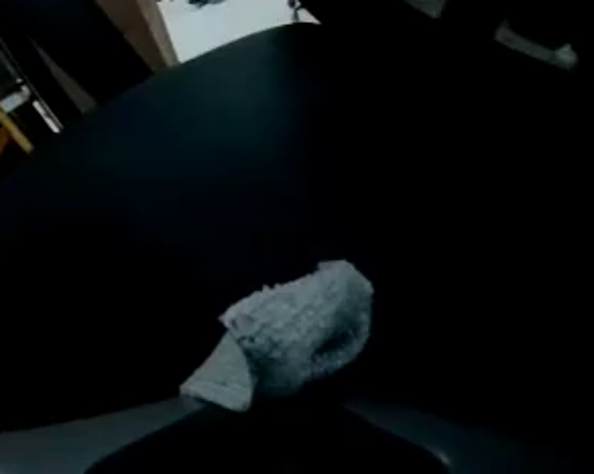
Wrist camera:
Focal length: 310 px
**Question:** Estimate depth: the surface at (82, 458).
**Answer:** Approx. 5.2 cm

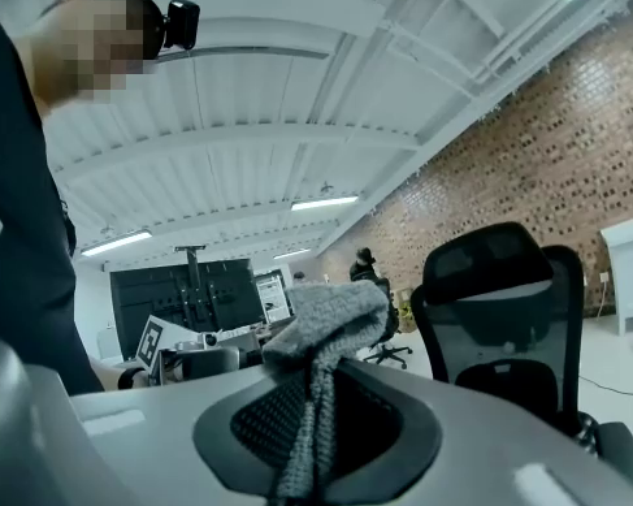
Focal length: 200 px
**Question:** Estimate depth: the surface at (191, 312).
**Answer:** Approx. 127.9 cm

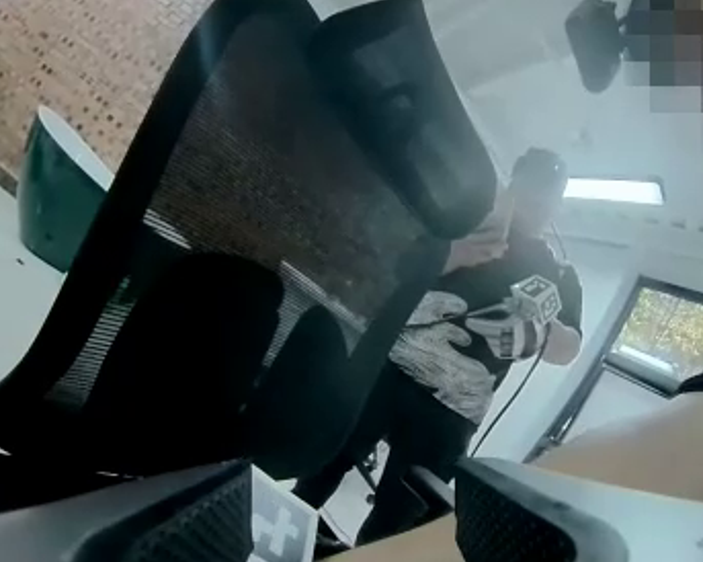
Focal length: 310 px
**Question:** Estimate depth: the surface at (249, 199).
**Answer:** Approx. 30.7 cm

